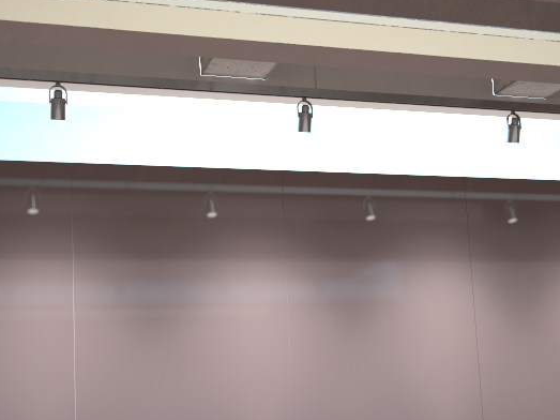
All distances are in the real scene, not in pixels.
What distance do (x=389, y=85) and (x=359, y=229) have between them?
4.06 ft

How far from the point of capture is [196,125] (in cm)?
746

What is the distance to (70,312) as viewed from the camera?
257 inches

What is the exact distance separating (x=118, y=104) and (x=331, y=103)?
1.71m

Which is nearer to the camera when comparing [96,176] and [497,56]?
[497,56]

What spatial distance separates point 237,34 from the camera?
3007mm

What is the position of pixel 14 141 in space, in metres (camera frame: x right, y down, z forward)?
(-1.93, -0.49, 7.01)

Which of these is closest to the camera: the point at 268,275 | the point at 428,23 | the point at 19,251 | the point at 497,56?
the point at 428,23

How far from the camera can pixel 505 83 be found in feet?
25.6

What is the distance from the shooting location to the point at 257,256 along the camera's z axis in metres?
7.03

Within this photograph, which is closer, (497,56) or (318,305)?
(497,56)

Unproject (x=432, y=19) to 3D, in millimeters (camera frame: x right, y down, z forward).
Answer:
(483, -601, 3043)

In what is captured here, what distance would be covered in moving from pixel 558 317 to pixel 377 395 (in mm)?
1747

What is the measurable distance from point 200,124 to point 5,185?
5.31 feet

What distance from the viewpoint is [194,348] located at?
265 inches

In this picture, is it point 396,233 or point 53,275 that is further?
point 396,233

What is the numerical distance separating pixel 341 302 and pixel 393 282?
0.47 m

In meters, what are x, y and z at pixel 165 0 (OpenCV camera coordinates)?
(-0.33, -0.60, 2.78)

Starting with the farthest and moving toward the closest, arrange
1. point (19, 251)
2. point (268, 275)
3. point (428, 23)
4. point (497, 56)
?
point (268, 275)
point (19, 251)
point (497, 56)
point (428, 23)

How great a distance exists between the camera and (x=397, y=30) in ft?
9.93

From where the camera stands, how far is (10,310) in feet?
21.1

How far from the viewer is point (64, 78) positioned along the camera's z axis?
219 inches

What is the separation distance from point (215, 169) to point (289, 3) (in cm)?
422
